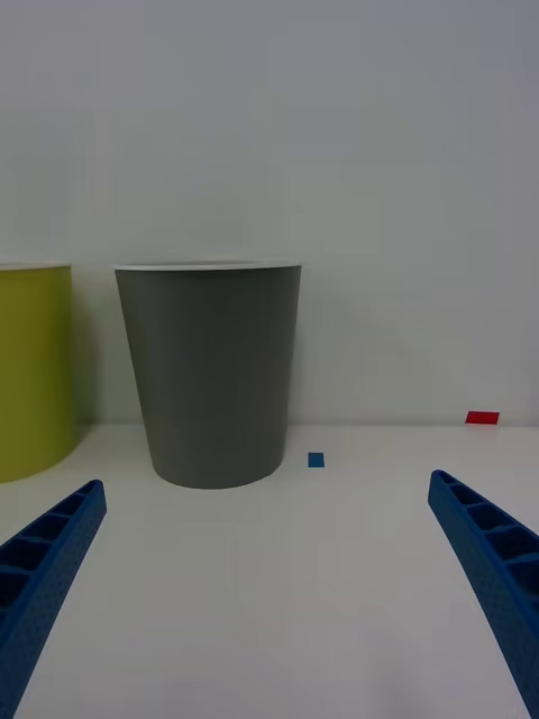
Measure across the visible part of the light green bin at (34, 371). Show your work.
True size: about 22.7 cm
Edges: (39, 266), (39, 472)
Apparent size = 472 - 266 = 206 px
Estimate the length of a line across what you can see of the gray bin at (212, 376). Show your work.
True size: about 16.2 cm
Edges: (135, 375), (290, 375)
Apparent size = 290 - 135 = 155 px
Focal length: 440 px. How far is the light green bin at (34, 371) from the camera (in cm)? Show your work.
Depth = focal length * true size / apparent size = 440 * 22.7 / 206 = 48.5 cm
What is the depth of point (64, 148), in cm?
53.0
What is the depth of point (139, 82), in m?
0.51
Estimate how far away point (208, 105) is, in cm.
51.1
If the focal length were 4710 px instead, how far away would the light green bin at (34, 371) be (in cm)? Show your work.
Depth = focal length * true size / apparent size = 4710 * 22.7 / 206 = 519.0 cm
